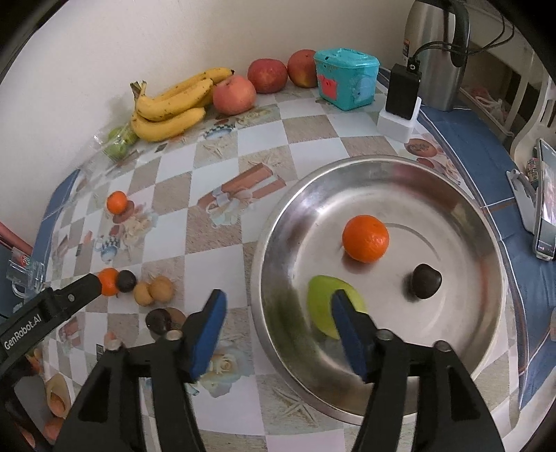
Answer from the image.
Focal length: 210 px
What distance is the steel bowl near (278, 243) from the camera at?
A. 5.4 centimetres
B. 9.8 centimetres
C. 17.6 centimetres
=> C
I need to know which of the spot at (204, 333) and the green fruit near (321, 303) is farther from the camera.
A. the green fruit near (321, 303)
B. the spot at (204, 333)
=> A
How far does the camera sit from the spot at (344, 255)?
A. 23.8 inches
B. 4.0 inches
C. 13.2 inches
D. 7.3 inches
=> D
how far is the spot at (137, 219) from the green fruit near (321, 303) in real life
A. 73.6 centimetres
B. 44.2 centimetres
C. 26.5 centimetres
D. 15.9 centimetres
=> C
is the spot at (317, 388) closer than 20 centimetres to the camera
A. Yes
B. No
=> A
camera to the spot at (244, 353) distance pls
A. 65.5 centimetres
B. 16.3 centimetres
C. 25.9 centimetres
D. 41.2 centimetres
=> B
